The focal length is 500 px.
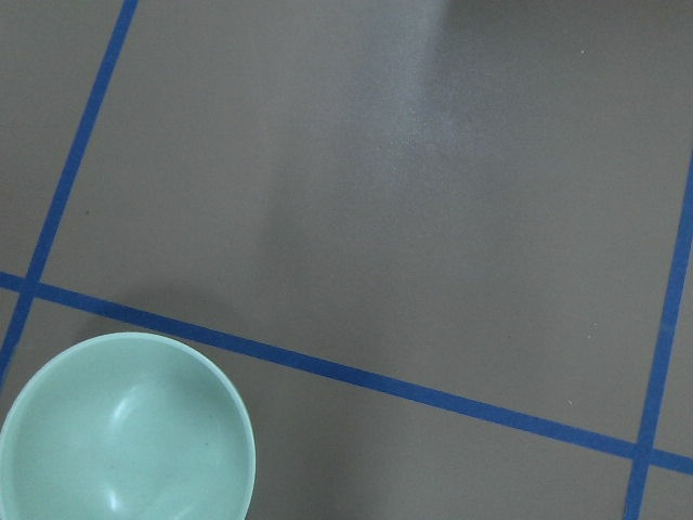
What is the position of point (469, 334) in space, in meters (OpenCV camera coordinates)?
(0.078, 0.048, 0.318)

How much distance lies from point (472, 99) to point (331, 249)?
0.454ft

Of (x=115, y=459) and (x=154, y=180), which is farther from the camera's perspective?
(x=154, y=180)

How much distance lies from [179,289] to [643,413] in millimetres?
304

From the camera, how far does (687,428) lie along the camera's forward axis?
31.0 centimetres

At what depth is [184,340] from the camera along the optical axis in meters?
0.32

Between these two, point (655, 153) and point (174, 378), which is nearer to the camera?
point (174, 378)

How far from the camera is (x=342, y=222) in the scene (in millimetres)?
327

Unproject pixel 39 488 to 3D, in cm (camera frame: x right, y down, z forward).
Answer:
(-16.8, 12.5, 27.1)

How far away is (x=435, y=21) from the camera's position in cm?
34.2

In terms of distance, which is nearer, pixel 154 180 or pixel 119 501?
pixel 119 501

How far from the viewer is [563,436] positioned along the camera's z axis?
31.0 centimetres

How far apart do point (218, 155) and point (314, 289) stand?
11.0cm

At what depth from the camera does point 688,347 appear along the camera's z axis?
1.036 ft

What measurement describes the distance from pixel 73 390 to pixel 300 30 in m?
0.27

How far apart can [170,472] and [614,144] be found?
350 mm

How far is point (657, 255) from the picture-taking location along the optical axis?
12.68 inches

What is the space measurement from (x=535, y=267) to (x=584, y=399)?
0.287 ft

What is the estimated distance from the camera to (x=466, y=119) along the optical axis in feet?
1.09

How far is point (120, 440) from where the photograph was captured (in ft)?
0.99

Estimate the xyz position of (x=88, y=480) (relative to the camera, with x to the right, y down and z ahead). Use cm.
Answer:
(-15.1, 13.0, 29.0)
